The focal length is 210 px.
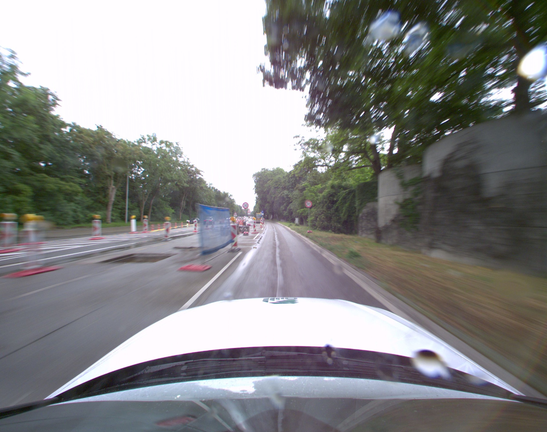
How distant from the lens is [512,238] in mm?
5619

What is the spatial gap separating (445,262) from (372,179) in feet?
42.8

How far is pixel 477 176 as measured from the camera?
6258 mm

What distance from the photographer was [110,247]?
48.2 ft

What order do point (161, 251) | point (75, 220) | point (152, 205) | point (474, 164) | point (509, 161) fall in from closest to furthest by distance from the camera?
point (509, 161), point (474, 164), point (161, 251), point (75, 220), point (152, 205)

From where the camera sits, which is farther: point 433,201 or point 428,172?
point 428,172

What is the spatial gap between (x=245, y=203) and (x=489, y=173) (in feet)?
52.7

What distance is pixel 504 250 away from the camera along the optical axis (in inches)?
223

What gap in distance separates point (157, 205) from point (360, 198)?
1634 inches

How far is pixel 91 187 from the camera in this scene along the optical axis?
31.4 m

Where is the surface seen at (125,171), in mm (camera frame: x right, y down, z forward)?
(-21971, -6554, 31961)

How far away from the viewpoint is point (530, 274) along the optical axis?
17.5 ft

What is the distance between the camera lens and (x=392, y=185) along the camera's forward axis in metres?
11.6

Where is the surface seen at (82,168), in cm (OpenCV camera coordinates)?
(-2748, -673, 3102)

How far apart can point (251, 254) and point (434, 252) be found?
282 inches

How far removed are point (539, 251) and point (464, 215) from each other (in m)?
1.72

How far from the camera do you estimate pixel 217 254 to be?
8.12 m

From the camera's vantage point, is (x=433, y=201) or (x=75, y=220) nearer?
(x=433, y=201)

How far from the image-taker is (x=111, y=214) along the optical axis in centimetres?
3336

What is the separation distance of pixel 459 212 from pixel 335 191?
54.4ft

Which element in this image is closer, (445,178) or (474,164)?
(474,164)

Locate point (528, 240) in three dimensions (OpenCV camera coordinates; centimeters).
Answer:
(661, 63, 541)

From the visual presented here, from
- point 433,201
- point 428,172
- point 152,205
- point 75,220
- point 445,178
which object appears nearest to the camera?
point 445,178
